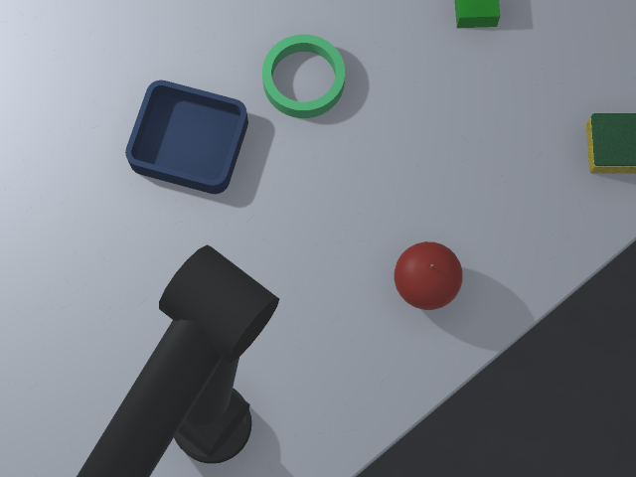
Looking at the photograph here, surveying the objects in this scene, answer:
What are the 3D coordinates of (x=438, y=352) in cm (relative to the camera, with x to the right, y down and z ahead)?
(13.5, 12.7, 128.5)

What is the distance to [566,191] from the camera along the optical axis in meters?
1.338

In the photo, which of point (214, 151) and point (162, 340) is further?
point (214, 151)

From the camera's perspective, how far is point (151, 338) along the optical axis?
1.289 m

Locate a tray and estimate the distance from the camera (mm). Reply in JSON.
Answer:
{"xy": [187, 136], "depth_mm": 1354}

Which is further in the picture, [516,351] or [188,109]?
[516,351]

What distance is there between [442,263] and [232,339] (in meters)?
0.419

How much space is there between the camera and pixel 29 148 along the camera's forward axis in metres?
1.353

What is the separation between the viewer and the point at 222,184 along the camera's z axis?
1.314m

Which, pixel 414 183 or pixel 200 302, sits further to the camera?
pixel 414 183

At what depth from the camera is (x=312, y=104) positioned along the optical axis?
1.343 metres

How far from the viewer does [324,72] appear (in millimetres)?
1381

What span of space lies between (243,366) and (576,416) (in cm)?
78.3

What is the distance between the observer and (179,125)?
135.8 centimetres

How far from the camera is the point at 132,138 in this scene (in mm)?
1323

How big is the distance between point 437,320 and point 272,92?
0.327m

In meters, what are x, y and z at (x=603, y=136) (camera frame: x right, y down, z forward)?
(0.329, -0.117, 1.322)

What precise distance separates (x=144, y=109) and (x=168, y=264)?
0.183m
